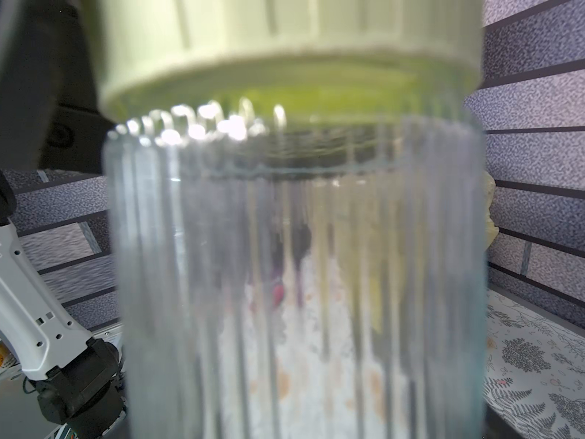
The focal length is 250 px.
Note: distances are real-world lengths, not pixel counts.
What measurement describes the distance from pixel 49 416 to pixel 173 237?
0.518 metres

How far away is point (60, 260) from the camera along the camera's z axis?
2.034 feet

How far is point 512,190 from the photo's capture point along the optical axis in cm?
45.0

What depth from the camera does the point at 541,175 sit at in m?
0.400

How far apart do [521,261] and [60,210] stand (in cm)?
99.8

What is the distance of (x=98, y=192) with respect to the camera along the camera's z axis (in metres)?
0.607

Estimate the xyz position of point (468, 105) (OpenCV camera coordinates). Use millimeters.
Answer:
(366, -220, 486)

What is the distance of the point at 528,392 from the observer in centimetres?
31.6

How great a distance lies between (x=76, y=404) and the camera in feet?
1.208

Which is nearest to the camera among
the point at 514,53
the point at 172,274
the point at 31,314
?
the point at 172,274

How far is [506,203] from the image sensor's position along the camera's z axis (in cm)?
46.5

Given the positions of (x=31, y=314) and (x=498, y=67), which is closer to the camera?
(x=31, y=314)

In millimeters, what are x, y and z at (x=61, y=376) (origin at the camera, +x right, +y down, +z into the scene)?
(-313, 200, 357)

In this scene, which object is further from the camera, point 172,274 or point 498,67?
point 498,67

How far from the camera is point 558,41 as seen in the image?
0.341m

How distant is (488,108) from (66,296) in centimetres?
102.7

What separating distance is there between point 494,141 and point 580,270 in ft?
0.831
